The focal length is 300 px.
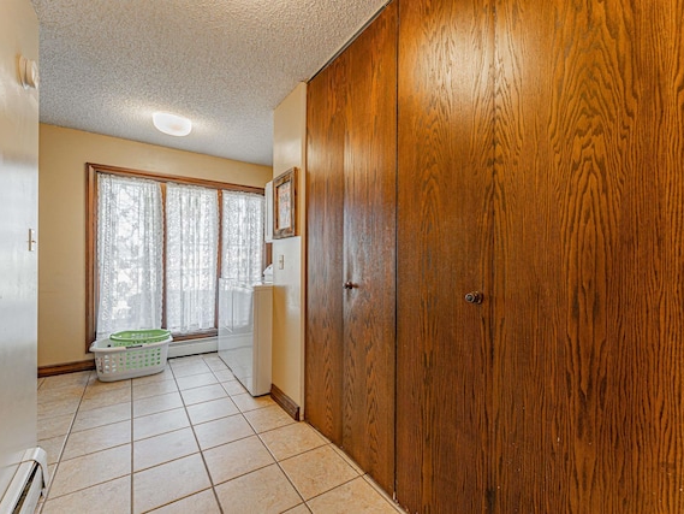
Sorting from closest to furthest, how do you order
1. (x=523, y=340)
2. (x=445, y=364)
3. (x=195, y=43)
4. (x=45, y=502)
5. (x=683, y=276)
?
(x=683, y=276), (x=523, y=340), (x=445, y=364), (x=45, y=502), (x=195, y=43)

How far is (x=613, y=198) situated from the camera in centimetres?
73

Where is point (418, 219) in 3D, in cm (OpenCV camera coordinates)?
(32, -15, 124)

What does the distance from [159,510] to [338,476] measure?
803 millimetres

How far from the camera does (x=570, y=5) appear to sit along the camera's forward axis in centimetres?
81

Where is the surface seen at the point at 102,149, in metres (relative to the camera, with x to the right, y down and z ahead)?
(-2.37, -1.06, 3.01)

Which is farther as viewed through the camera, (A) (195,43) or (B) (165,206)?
(B) (165,206)

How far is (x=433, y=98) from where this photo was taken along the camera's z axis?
119 centimetres

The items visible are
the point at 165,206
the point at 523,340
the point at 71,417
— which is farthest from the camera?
the point at 165,206

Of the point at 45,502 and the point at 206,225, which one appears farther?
the point at 206,225

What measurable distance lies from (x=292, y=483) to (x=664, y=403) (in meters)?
1.47

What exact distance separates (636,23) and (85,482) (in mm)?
2647

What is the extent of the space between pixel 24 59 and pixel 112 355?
2.32 meters

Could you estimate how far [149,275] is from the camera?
3210mm

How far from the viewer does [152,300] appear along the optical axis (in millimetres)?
3220

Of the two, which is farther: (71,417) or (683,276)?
(71,417)

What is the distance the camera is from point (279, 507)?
1.34 meters

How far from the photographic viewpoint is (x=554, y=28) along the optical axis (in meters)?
0.84

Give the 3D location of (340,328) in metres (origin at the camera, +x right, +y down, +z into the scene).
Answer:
(-0.01, 0.40, 1.73)

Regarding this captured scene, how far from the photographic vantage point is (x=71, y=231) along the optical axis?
288 cm

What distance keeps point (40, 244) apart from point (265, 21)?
9.51 feet

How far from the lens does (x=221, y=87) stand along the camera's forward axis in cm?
215

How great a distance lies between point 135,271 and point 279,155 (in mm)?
2047
